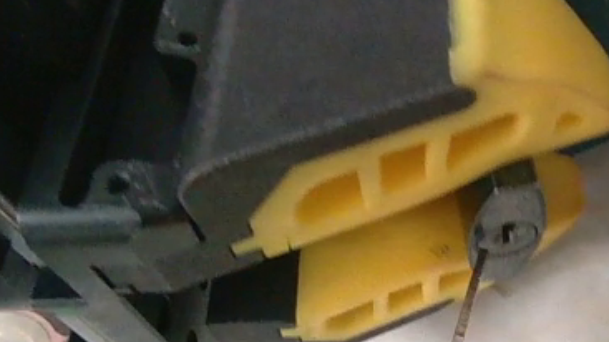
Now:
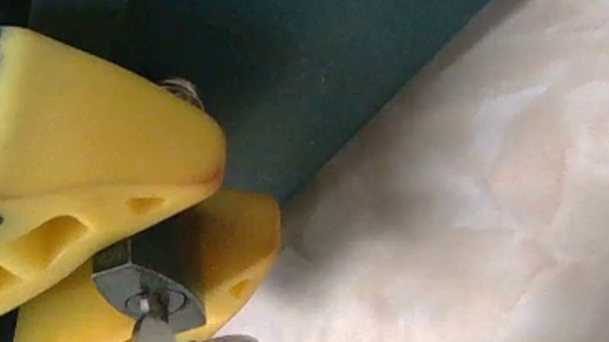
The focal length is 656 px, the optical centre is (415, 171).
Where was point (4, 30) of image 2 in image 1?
moved
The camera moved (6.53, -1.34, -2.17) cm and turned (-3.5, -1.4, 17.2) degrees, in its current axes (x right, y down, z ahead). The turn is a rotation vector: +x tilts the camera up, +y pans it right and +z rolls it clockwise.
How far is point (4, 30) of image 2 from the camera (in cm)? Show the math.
In image 1: it moved, so can't triangulate
Depth by eye ≈ 10.1 cm
